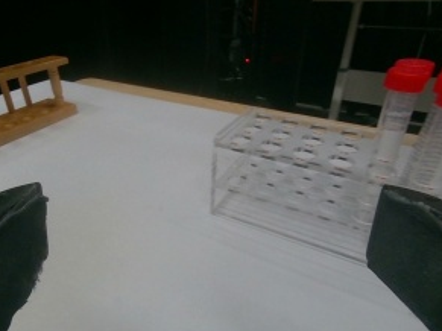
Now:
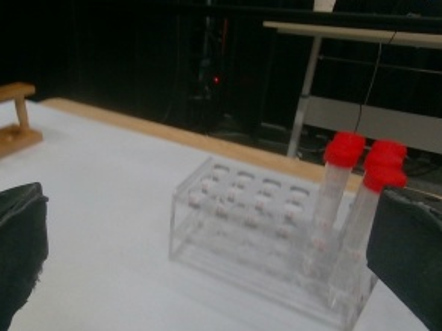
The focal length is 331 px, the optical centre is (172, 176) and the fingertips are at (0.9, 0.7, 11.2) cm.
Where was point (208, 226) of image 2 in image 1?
[252, 177]
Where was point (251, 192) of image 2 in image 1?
[298, 136]
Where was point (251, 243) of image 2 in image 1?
[301, 190]
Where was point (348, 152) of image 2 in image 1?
[414, 75]
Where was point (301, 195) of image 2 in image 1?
[353, 137]
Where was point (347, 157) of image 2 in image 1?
[412, 81]
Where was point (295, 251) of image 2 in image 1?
[352, 192]
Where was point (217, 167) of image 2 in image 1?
[259, 117]
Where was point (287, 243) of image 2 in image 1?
[343, 183]
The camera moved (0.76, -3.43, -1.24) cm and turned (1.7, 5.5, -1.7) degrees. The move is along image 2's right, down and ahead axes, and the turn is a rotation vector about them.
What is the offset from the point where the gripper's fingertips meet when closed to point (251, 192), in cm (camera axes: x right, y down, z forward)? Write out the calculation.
Same point in image 1: (298, 136)
Lens distortion: small
Without the rotation = (298, 136) rotated by (-1.7, -5.5, 1.7) degrees = (263, 150)
Disparity in y = 150 - 192 = -42 px
Pixels from centre = 150 - 176 = -26 px
Depth = (focal length · move down - pixels from centre · move ahead) / disparity = (331 · (-3.43) - (-26) · (-1.24)) / (-42) = (-1135.33 - 32.24) / (-42) = -1167.57 / (-42) = 27.8 cm
Right of the camera = (x - centre x) · depth / focal length = (251 - 172) · 27.8 / 331 = 6.6 cm
Down from the camera = (y - centre y) · depth / focal length = (192 - 176) · 27.8 / 331 = 1.3 cm
Offset = (right, down, depth) - fingertips = (6.6, 1.3, 27.8) - (0.9, 0.7, 11.2) = (5.7, 0.6, 16.6) cm
Would the fingertips close on that exact spot? no
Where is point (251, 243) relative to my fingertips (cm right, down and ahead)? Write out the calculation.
Same point in image 1: (301, 190)
Lens distortion: small
Without the rotation = (301, 190) rotated by (-1.7, -5.5, 1.7) degrees = (265, 203)
Disparity in y = 203 - 243 = -40 px
Pixels from centre = 203 - 176 = 27 px
Depth = (focal length · move down - pixels from centre · move ahead) / disparity = (331 · (-3.43) - 27 · (-1.24)) / (-40) = (-1135.33 - (-33.48)) / (-40) = -1101.85 / (-40) = 27.5 cm
Right of the camera = (x - centre x) · depth / focal length = (251 - 172) · 27.5 / 331 = 6.6 cm
Down from the camera = (y - centre y) · depth / focal length = (243 - 176) · 27.5 / 331 = 5.6 cm
Offset = (right, down, depth) - fingertips = (6.6, 5.6, 27.5) - (0.9, 0.7, 11.2) = (5.7, 4.9, 16.3) cm
Would the fingertips close on that exact spot? no
